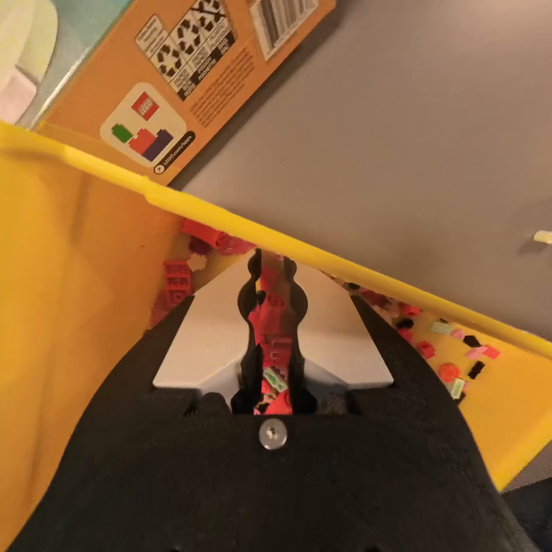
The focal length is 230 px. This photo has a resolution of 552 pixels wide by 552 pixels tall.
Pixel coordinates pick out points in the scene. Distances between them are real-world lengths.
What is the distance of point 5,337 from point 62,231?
1.37 inches

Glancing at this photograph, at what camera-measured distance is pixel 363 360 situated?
0.070 metres

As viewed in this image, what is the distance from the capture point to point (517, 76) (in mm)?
134

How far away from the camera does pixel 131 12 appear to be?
0.236 feet

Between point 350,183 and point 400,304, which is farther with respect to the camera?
point 400,304

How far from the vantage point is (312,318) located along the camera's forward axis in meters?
0.085

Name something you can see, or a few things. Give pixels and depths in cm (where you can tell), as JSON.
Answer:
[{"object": "red round brick", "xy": [206, 231]}, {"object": "orange toy box", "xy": [194, 74], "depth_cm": 9.7}, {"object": "grey table", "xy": [418, 149], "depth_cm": 14.4}, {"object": "yellow bin", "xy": [268, 232], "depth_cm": 5.8}]

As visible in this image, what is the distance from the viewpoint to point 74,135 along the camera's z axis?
86 mm

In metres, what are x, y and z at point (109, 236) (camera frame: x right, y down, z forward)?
(-0.066, -0.016, 0.092)

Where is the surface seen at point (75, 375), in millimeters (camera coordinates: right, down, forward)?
(-93, 46, 108)

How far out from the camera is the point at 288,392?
17.9 centimetres

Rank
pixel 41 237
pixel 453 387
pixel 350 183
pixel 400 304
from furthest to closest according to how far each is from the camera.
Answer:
1. pixel 453 387
2. pixel 400 304
3. pixel 350 183
4. pixel 41 237

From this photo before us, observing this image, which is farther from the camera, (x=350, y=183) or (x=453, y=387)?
(x=453, y=387)

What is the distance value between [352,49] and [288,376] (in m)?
0.209

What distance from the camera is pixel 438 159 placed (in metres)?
0.146

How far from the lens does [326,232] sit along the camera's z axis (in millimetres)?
157

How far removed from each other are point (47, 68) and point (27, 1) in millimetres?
16

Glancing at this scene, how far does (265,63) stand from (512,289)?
0.226m
